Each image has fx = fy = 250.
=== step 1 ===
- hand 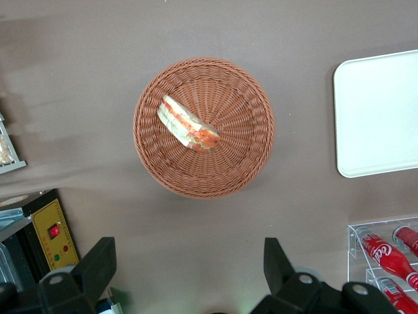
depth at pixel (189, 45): 54.0 cm
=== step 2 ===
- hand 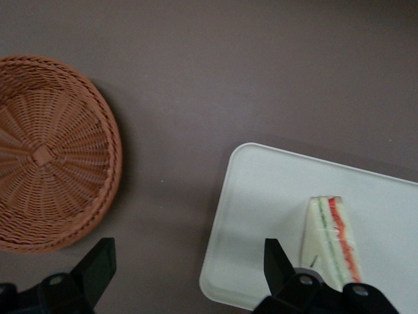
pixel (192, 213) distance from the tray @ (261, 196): 11.5 cm
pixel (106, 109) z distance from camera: 35.7 cm
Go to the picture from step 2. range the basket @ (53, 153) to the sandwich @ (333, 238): 43.0 cm
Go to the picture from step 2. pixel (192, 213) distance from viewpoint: 41.4 cm
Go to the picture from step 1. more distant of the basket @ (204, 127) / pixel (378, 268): Pixel (378, 268)
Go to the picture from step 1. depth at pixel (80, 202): 61.4 cm
